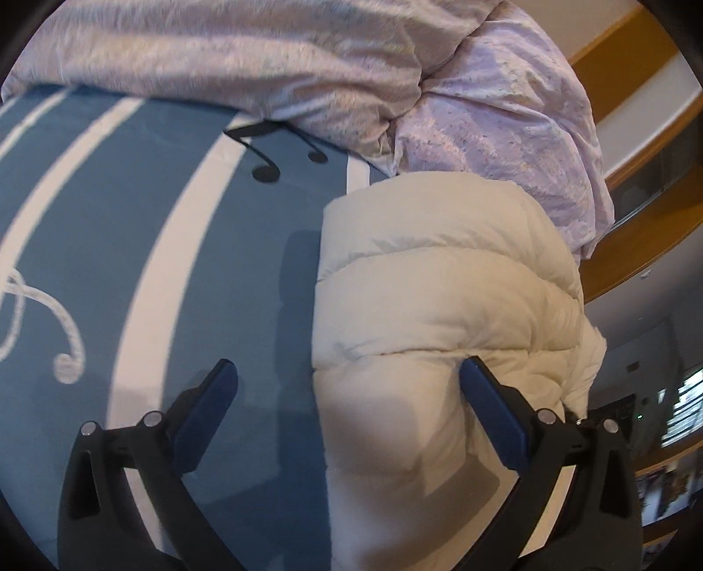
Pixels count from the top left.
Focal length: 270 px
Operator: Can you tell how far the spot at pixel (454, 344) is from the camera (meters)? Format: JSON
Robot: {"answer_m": 0.113}
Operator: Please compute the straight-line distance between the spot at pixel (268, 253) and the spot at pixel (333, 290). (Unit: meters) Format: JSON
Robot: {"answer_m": 0.062}
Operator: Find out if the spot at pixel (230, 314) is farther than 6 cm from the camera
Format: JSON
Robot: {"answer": true}
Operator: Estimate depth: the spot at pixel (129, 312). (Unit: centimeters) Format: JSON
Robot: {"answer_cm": 11.2}
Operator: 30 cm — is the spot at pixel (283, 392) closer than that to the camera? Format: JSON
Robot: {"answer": true}
